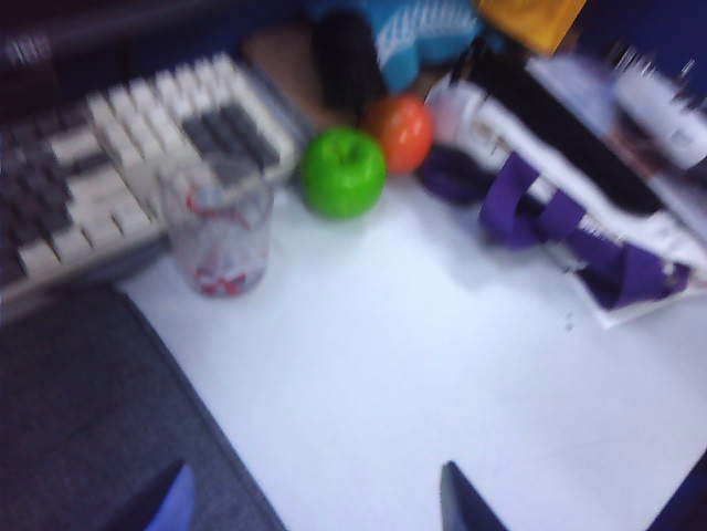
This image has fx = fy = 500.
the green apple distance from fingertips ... 14.6 inches
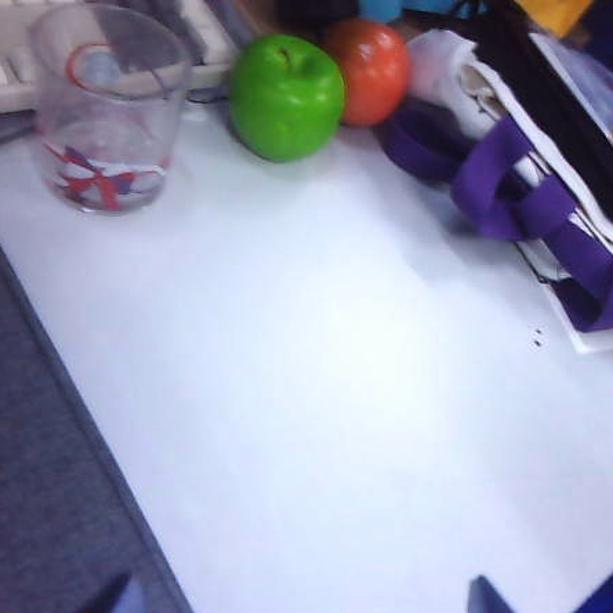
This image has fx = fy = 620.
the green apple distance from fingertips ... 14.8 inches
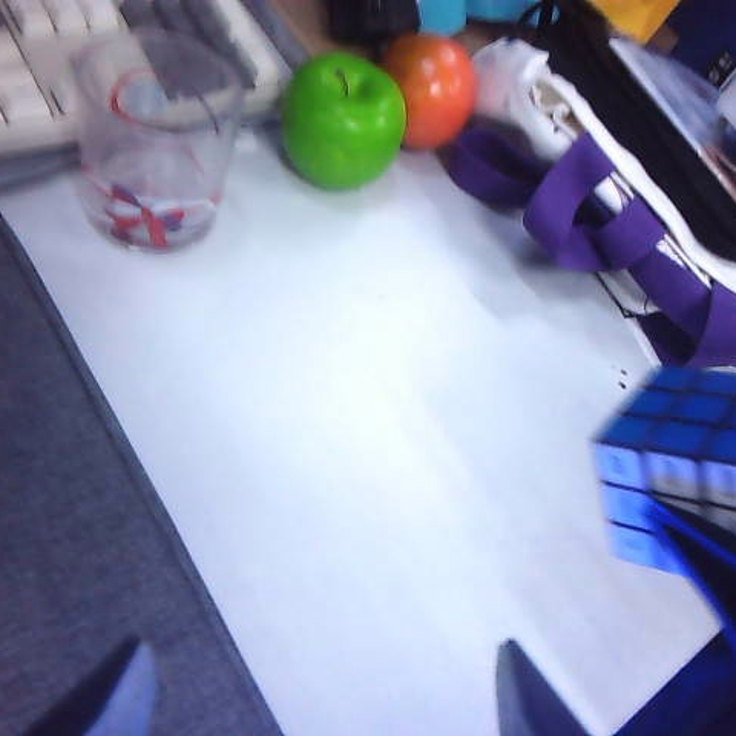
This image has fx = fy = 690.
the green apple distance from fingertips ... 15.1 inches
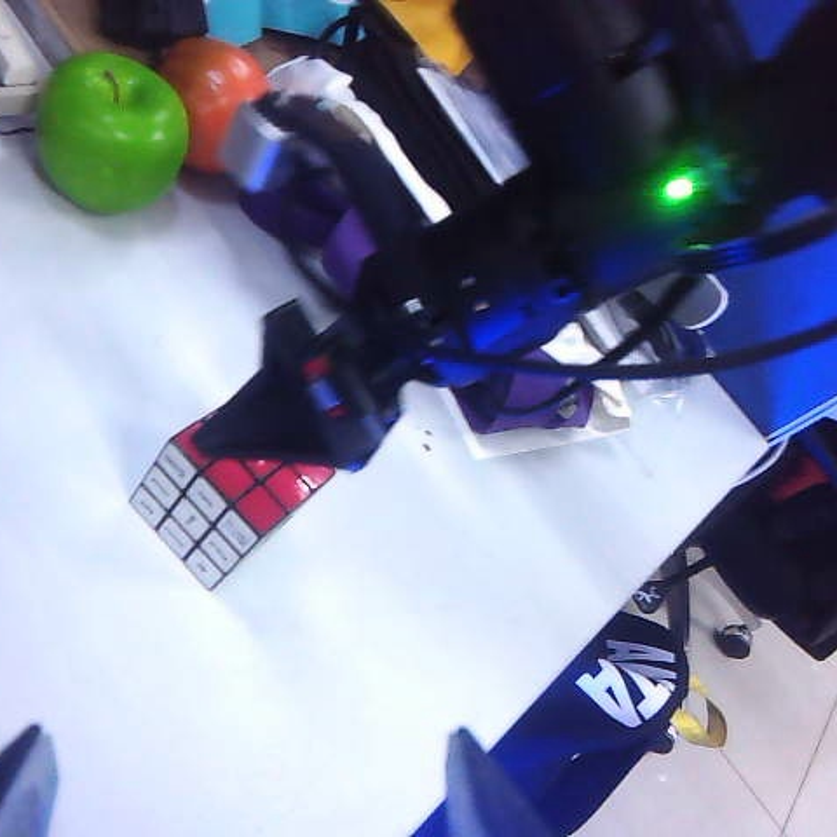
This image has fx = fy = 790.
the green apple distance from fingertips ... 14.9 inches
